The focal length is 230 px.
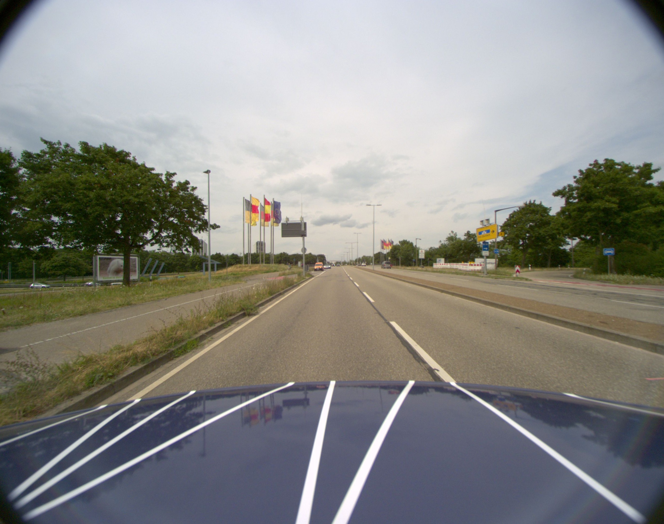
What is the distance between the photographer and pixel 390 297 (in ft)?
34.9

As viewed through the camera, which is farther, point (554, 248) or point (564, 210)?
point (554, 248)

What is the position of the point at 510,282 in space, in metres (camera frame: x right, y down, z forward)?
(13.05, 1.32, 17.15)

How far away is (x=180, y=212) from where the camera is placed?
77.1 feet

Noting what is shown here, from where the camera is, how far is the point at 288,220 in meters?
24.5

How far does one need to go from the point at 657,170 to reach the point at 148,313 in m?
39.8

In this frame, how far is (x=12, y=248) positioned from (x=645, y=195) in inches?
2266

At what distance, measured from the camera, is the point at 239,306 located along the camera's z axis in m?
7.34

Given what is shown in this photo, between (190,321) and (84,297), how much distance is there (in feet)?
32.4

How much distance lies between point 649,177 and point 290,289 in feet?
116

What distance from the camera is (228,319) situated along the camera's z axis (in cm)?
643

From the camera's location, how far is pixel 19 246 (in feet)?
67.7

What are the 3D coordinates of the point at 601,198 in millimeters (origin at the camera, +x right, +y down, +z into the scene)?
(28595, -7006, 24838)

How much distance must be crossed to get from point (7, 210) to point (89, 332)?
23199 mm

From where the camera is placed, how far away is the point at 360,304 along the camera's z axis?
8.98m

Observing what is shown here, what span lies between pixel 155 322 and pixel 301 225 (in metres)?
18.8

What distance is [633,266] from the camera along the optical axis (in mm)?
24072

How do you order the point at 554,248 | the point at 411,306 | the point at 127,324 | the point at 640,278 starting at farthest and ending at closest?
the point at 554,248
the point at 640,278
the point at 411,306
the point at 127,324

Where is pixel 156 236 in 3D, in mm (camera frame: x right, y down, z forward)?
(-18568, -2920, 24505)

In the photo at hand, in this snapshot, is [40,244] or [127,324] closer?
[127,324]

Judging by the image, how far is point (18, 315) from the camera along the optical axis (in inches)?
286

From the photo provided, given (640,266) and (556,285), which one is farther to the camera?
(640,266)

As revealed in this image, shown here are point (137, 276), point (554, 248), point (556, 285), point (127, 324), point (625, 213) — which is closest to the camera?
point (127, 324)
